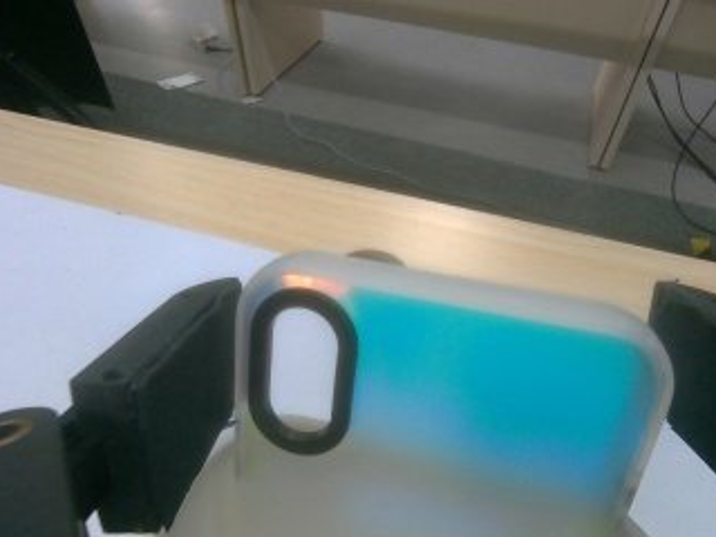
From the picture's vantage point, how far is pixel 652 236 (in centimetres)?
126.4

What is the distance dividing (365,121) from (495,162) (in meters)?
0.452

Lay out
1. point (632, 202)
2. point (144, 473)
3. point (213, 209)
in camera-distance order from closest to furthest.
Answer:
1. point (144, 473)
2. point (213, 209)
3. point (632, 202)

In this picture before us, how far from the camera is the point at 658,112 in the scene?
1.693 meters

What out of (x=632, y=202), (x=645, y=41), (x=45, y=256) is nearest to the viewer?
(x=45, y=256)

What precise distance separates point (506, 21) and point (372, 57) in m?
0.794

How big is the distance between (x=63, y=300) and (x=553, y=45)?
1373mm

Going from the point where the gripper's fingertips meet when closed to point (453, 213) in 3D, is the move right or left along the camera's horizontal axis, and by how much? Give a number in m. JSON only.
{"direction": "right", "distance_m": 0.050}

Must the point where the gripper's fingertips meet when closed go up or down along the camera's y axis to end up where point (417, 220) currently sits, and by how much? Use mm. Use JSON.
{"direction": "up", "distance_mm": 40}

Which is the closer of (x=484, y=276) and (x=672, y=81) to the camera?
(x=484, y=276)

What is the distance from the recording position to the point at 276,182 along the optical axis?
36.2cm

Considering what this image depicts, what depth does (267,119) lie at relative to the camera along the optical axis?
1623 mm

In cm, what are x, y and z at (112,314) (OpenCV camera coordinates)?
(-12.5, 2.4, 26.0)

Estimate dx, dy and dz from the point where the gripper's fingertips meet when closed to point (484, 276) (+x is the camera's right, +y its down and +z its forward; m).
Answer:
(0.062, -0.002, 0.191)

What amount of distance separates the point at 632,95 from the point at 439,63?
855 mm

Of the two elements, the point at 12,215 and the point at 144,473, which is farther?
the point at 12,215

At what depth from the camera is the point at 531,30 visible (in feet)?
4.167

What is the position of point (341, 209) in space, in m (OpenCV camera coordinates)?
(-0.011, -0.042, 0.344)

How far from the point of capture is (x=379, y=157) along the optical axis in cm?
148.6

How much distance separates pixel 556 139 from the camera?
1576mm

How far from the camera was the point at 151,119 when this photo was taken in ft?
5.303

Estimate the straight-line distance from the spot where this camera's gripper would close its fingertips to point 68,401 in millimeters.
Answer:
194

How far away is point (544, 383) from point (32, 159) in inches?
16.43

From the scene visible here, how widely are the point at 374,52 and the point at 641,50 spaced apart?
1.080m

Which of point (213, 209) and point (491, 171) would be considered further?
point (491, 171)

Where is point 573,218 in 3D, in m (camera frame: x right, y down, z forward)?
(0.605, -0.141, 1.314)

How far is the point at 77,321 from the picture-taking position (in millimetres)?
258
